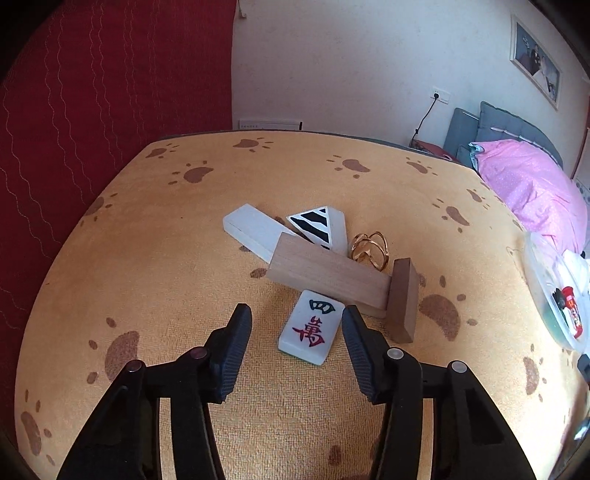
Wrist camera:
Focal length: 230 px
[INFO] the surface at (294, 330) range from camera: 12.2 cm
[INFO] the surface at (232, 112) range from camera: 119.3 cm
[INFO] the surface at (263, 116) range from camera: 126.5 cm
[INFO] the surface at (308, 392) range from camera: 11.4 cm
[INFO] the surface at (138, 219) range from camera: 20.0 cm
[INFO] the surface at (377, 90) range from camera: 111.9 cm
